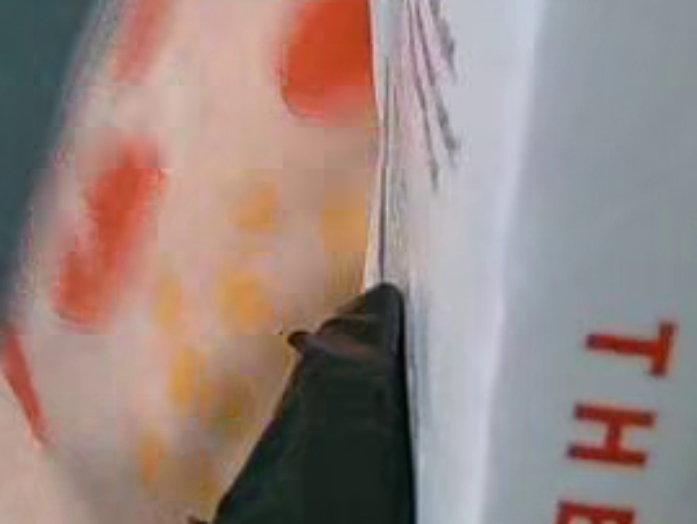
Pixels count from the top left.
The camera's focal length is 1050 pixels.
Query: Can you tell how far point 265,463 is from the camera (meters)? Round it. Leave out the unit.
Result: 0.08
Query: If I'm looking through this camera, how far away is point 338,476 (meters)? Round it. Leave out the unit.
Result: 0.07
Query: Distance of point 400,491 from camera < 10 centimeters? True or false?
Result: true
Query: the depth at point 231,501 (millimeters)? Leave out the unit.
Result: 75
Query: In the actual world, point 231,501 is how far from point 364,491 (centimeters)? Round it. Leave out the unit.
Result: 1
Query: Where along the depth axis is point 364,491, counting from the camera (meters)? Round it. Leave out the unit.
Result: 0.07
